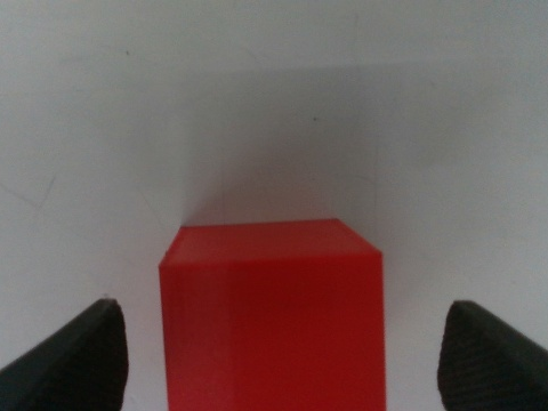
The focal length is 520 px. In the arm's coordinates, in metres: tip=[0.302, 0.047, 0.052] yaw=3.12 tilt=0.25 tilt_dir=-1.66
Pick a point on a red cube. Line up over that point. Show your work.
Red cube: pixel (272, 314)
Going straight down, the gripper lands at: (283, 342)
Gap right in the image ~ -0.003 m
Gap up in the image ~ 0.007 m
Image right, in the arm's axes = (cos(yaw), sin(yaw)) = (cos(3.12), sin(3.12)) = (-1.000, 0.022)
Image up, in the arm's axes = (-sin(yaw), cos(yaw)) = (-0.022, -1.000)
Move = gap right * image right + gap up * image up = -0.003 * (-1.000, 0.022) + 0.007 * (-0.022, -1.000) = (0.003, -0.007) m
Target = tip + move = (0.302, 0.047) + (0.003, -0.007) = (0.305, 0.040) m
Length of the move = sqrt(0.003**2 + (-0.007)**2) = 0.008 m
Lined up already (within 0.02 m)? 0.008 < 0.02, so yes
